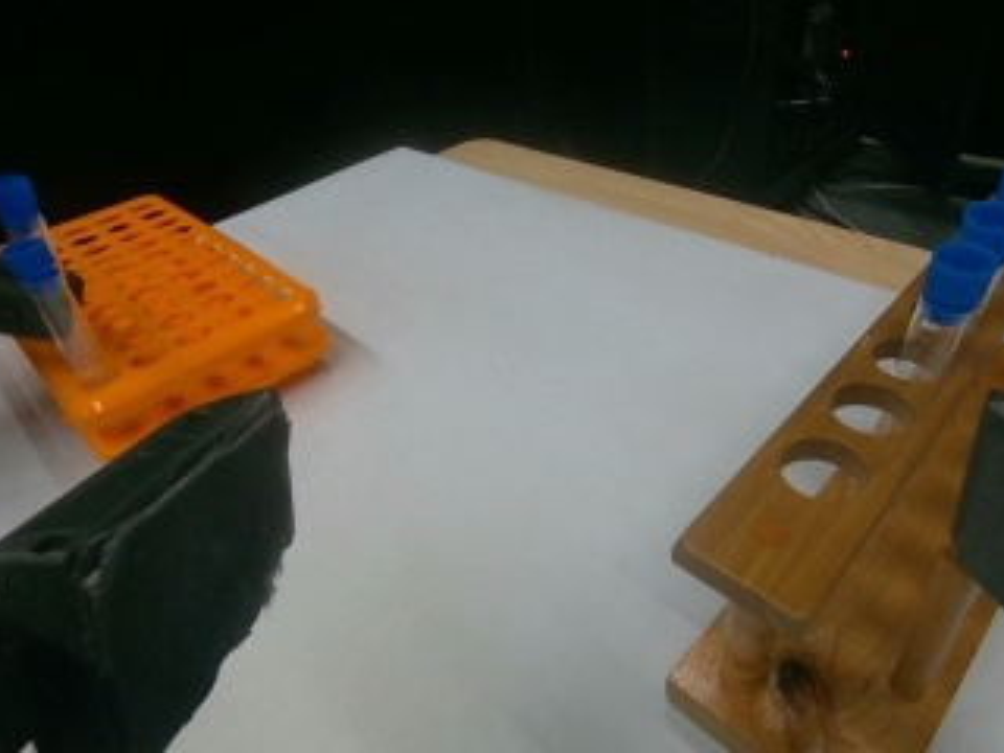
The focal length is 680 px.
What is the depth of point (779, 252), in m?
0.48
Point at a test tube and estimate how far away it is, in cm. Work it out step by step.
Location: (26, 255)
Opposite edges: (17, 239), (104, 380)
Span in pixels = sqrt((104 - 17)**2 + (380 - 239)**2) = 166 px
Real span ~ 6.9 cm
Distance from the camera = focal length * real span / span in pixels = 680 * 6.9 / 166 = 28.3 cm
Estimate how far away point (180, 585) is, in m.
0.06
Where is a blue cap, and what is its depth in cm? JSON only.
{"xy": [993, 227], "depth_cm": 20.4}
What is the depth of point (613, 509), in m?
0.29
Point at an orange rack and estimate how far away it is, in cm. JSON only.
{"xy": [208, 327], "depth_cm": 34.2}
